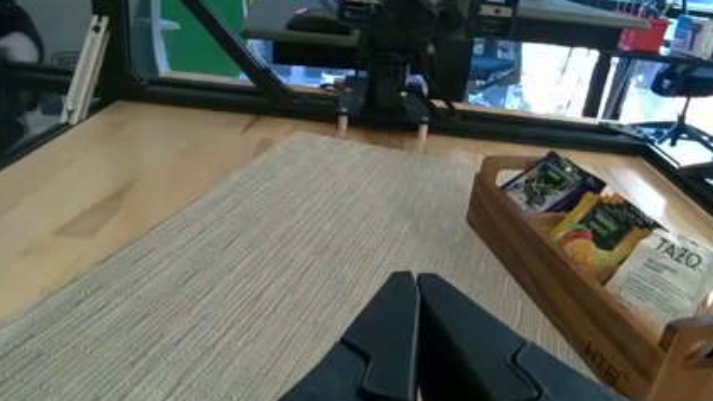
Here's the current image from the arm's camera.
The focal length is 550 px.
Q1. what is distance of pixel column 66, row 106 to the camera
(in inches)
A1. 25.0 inches

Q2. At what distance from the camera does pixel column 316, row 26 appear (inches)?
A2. 38.1 inches

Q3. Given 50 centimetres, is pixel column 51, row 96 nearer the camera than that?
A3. No

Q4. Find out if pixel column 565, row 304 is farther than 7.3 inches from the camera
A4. Yes

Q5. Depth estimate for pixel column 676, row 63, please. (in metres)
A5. 2.473 metres

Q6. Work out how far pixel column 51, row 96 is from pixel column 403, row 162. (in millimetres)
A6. 477 millimetres

